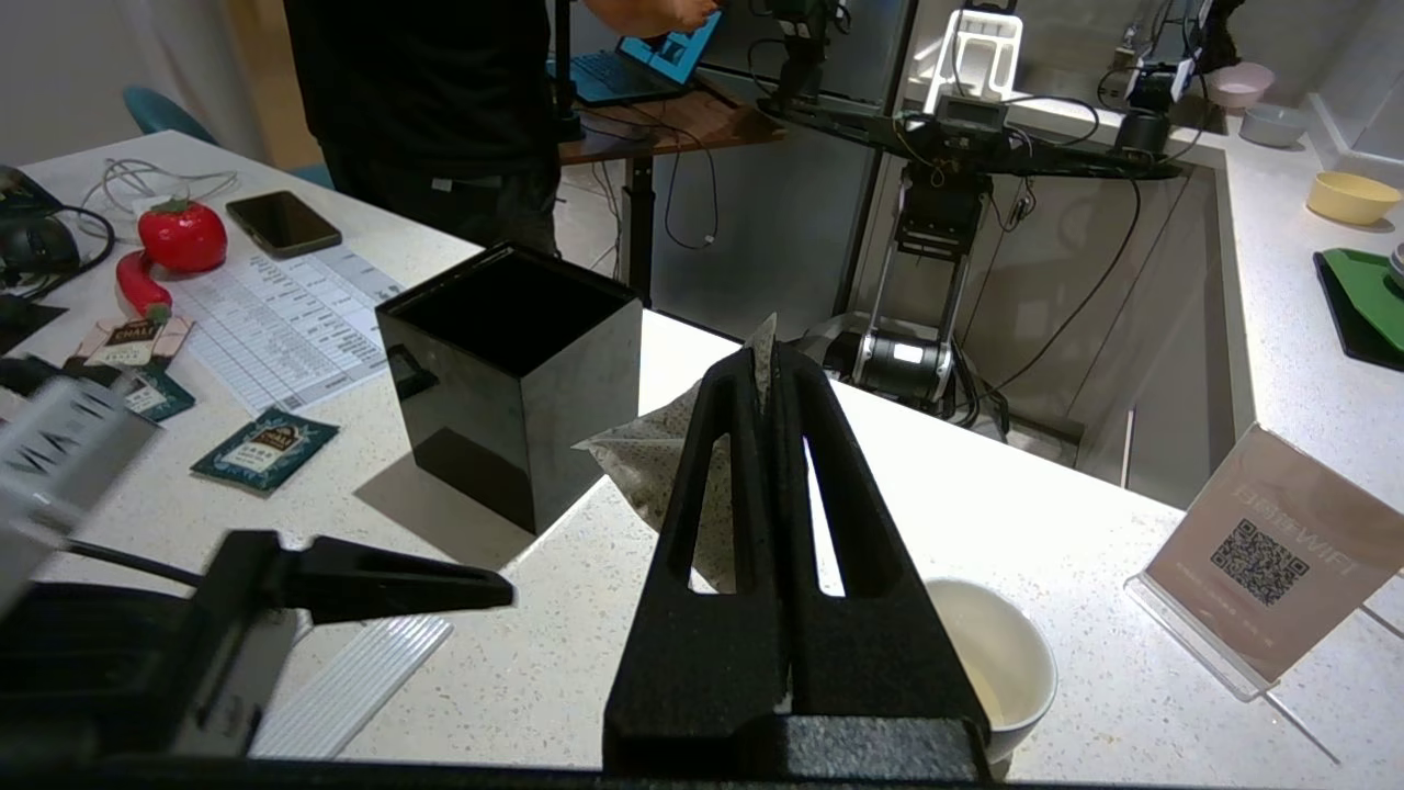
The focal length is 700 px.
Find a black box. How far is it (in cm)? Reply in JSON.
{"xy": [511, 377], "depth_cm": 43.2}
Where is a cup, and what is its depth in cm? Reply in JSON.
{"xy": [994, 656], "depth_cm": 39.7}
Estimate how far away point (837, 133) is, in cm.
130.3
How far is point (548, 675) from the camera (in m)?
0.454
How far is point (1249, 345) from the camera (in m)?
0.803
